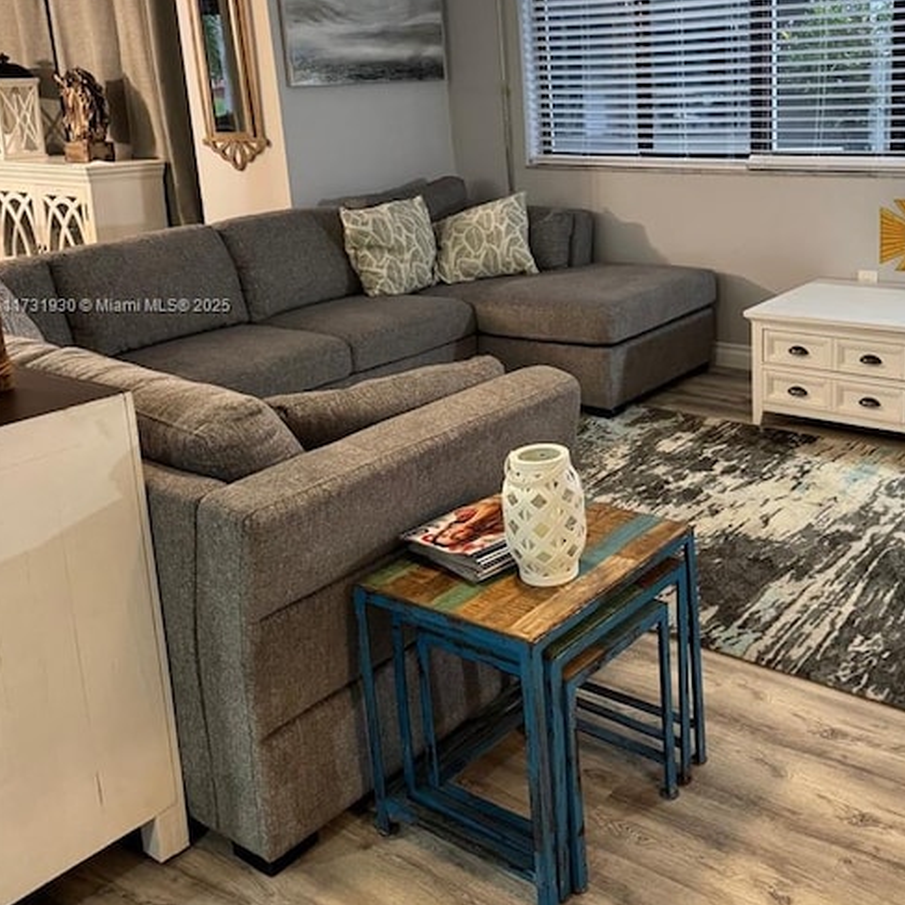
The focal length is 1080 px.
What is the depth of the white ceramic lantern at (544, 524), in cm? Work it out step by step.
Edge pixels: (537, 443), (551, 588)
True size ≈ 25.4 cm
Size in the image = √((551 - 537)² + (588 - 443)²) = 146 px
Distance from the camera = focal length × true size / size in the image = 1080 × 25.4 / 146 = 187.9 cm
